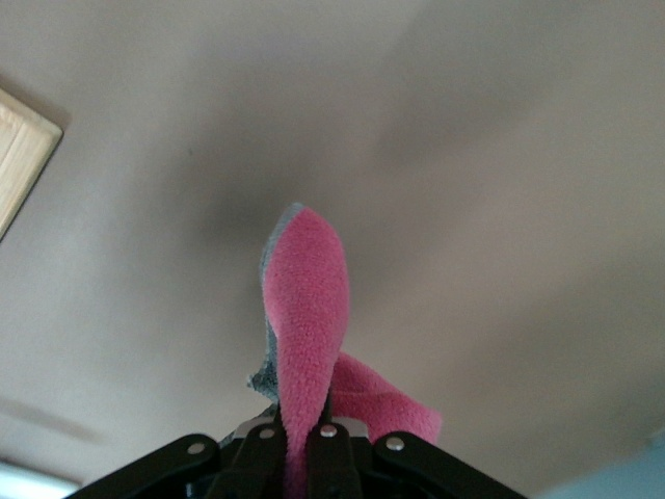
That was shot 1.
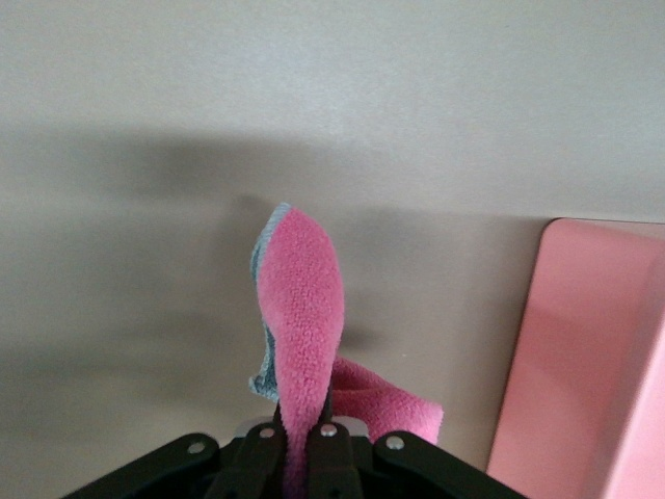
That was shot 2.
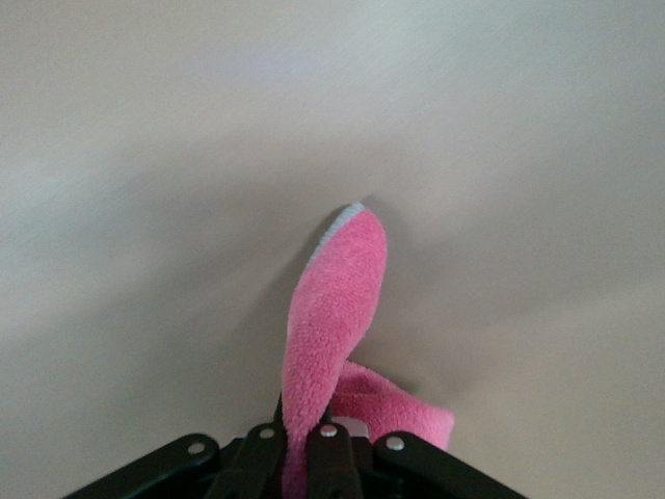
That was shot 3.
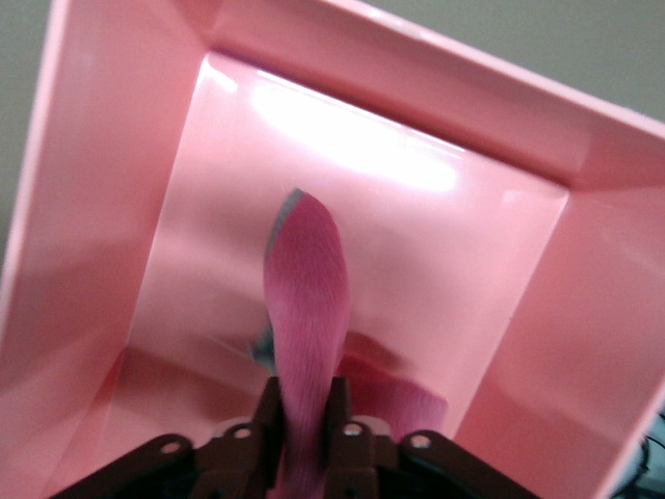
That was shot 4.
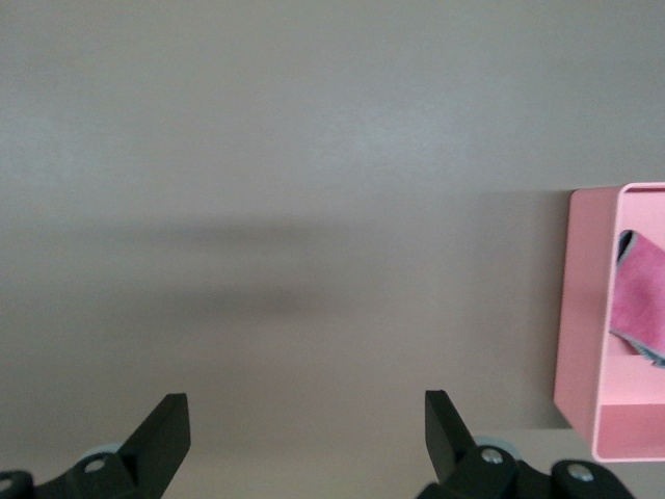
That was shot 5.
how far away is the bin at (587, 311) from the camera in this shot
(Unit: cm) 47.3 cm
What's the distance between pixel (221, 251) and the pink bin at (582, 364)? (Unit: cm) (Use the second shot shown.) 20.0 cm
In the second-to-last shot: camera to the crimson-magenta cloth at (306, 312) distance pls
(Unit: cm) 14.6 cm
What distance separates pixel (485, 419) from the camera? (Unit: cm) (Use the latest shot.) 56.0 cm
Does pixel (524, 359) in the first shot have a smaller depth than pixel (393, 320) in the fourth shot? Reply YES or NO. NO
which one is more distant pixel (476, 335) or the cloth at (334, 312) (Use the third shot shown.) pixel (476, 335)
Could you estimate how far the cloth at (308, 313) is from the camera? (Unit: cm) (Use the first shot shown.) 13.8 cm
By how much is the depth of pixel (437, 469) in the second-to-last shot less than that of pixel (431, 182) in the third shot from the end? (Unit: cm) 6.8 cm
